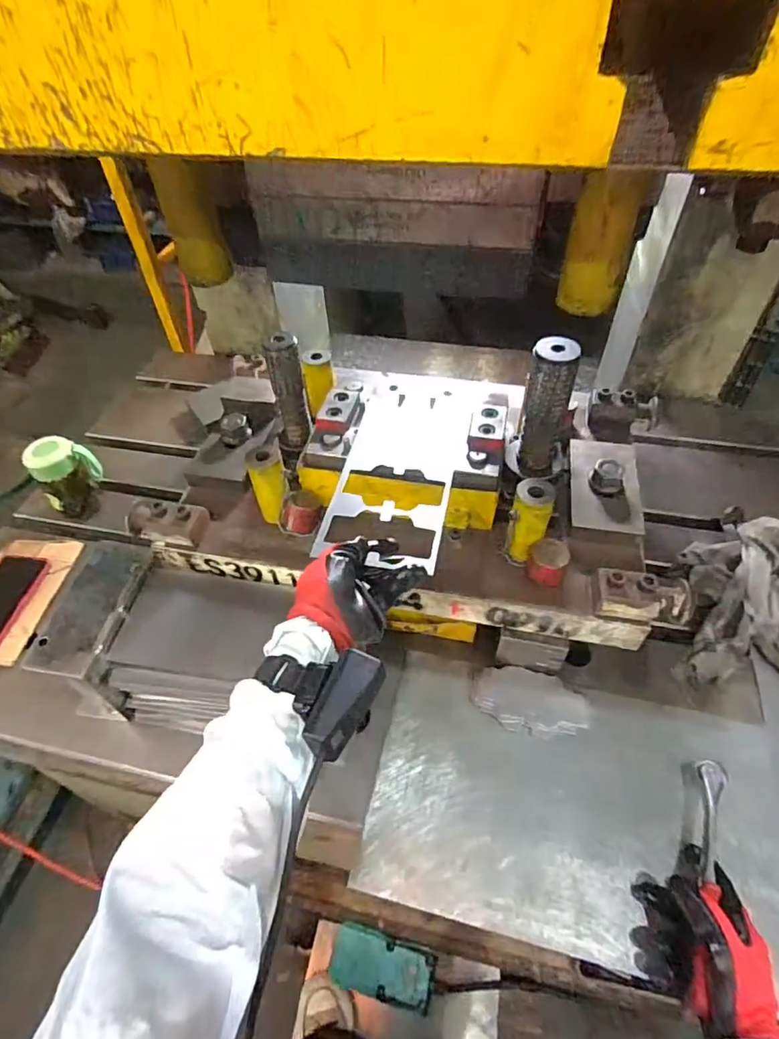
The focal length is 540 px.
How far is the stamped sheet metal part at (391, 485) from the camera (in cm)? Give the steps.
Edges: (466, 402), (421, 566)
Real span ≈ 18.8 cm
Span in the image = √((466 - 421)² + (566 - 402)²) = 170 px
Distance = focal length × real span / span in the image = 540 × 18.8 / 170 = 59.7 cm
